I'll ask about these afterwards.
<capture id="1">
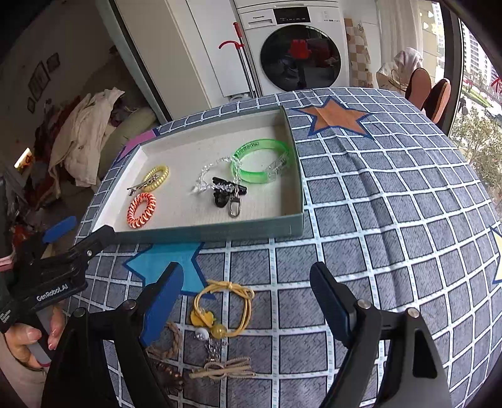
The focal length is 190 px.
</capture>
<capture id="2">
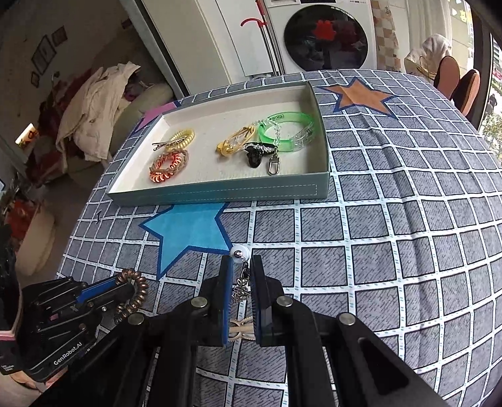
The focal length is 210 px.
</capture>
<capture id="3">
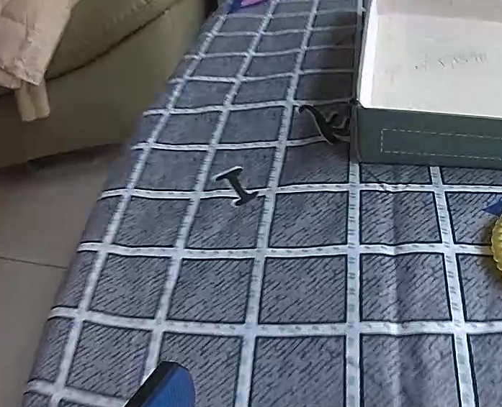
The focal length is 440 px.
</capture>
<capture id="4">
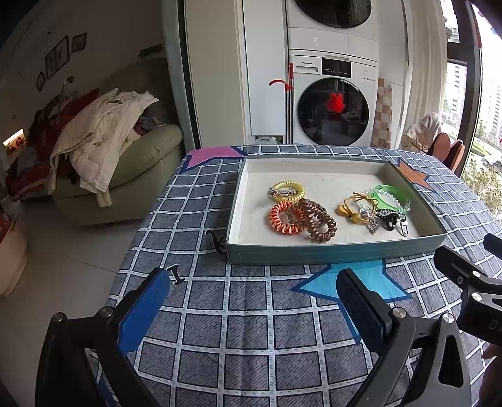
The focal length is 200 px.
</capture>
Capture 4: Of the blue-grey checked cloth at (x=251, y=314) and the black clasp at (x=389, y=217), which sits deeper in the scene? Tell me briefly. The black clasp.
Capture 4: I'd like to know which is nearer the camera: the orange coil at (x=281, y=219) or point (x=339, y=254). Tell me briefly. Point (x=339, y=254) is closest.
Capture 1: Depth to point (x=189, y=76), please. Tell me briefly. Looks like 30.4 inches.
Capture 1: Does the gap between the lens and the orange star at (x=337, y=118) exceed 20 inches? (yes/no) No
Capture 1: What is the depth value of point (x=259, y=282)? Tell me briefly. About 6.3 inches from the camera.
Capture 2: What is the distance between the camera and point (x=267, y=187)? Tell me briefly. It's roughly 7.2 inches from the lens.
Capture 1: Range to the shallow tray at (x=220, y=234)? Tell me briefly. Roughly 7.0 inches.
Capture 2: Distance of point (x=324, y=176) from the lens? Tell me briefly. 6.4 inches or so.
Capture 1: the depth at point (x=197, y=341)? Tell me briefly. It's roughly 5.5 inches from the lens.
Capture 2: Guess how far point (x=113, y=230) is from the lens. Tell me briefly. I'd say 9.6 inches.
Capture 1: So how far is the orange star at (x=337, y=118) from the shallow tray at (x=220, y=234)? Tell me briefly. Best guess: 10.7 inches.
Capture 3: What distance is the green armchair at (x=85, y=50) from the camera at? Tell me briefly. I'd say 34.6 inches.
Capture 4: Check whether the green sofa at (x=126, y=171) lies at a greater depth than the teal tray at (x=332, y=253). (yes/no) Yes
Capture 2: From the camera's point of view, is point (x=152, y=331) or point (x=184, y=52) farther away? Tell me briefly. Point (x=184, y=52).
